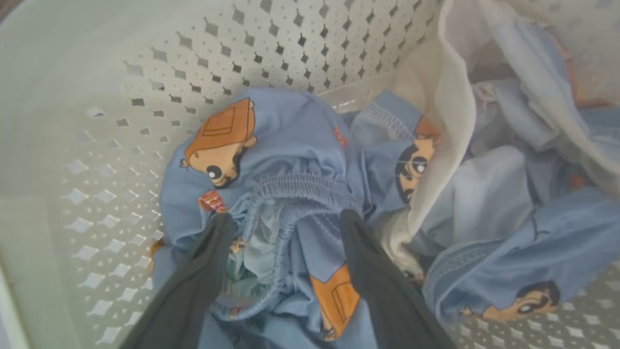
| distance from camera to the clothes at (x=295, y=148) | 11.5 cm |
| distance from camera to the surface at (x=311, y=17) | 12.3 cm |
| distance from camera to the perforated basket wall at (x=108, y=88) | 11.4 cm |
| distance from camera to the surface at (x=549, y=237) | 9.7 cm |
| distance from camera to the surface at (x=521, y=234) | 9.3 cm |
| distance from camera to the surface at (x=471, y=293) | 10.9 cm |
